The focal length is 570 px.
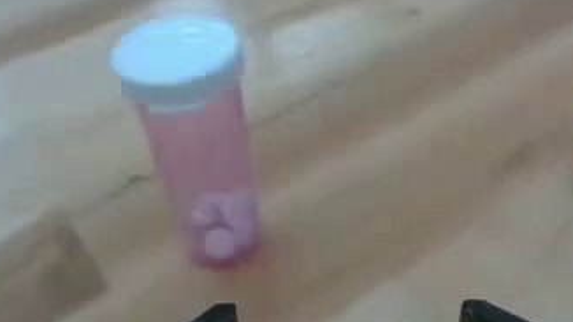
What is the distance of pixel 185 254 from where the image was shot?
15.8 centimetres

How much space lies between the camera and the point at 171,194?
139 mm

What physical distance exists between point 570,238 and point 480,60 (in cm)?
8.6

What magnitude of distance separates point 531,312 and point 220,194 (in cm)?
8.2

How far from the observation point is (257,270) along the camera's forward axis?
0.153 meters

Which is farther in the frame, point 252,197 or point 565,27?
point 565,27

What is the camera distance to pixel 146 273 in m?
0.155

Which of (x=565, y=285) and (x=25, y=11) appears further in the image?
(x=25, y=11)

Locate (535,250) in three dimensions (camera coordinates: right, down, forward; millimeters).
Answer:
(67, 24, 151)

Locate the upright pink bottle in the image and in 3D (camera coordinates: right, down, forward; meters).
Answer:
(188, 138), at (-0.020, -0.004, 0.121)

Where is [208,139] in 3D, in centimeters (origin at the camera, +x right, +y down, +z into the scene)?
(-1.7, -0.4, 12.3)

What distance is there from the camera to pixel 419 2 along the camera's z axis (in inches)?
9.87

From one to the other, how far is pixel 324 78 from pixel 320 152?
0.040 meters

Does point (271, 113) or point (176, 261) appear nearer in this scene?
point (176, 261)

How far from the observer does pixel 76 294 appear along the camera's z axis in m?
0.151

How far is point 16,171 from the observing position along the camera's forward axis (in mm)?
190

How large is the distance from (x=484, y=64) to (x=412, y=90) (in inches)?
1.25

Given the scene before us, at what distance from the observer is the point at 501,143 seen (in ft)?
0.601
